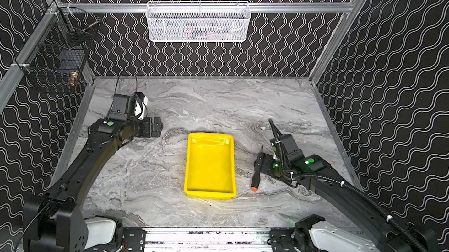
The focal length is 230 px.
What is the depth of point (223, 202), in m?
0.84
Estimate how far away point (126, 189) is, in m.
0.87
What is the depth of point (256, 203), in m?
0.84
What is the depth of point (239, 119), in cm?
107.1
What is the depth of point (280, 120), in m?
1.06
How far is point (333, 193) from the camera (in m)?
0.53
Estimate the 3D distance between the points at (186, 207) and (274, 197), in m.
0.32
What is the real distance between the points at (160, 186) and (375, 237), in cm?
63.6
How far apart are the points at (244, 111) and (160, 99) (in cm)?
40.6
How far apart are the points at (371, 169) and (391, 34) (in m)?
0.49
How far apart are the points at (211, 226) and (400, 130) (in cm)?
68.0
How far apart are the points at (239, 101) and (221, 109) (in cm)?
10.4
